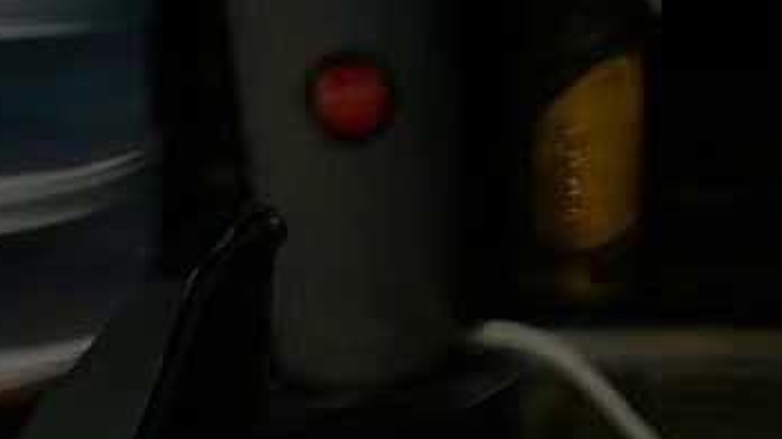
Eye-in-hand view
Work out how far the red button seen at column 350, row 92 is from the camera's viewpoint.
44.9cm
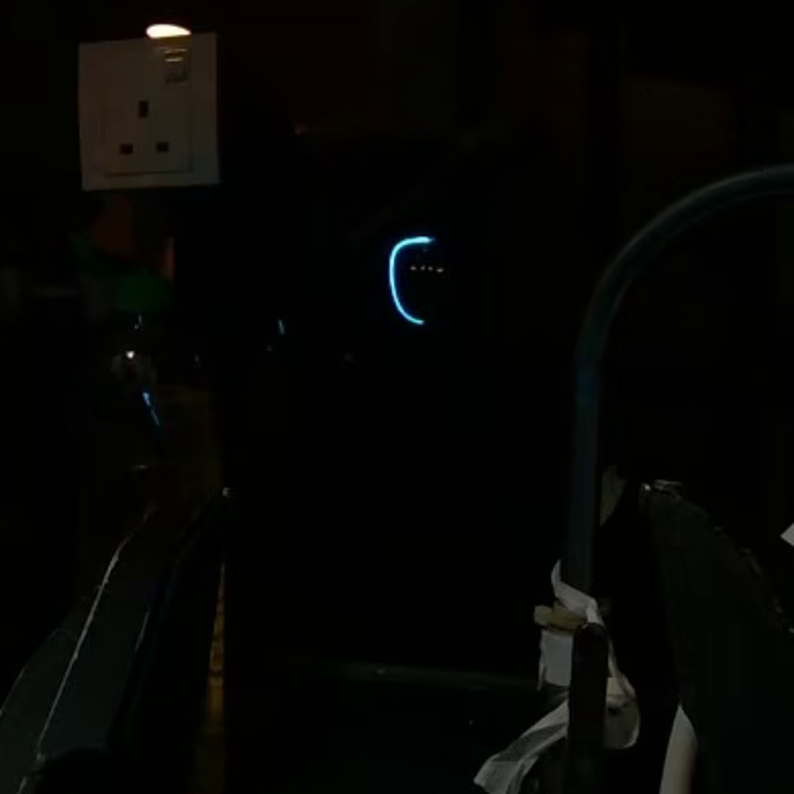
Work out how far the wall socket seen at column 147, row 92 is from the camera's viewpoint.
45.1cm
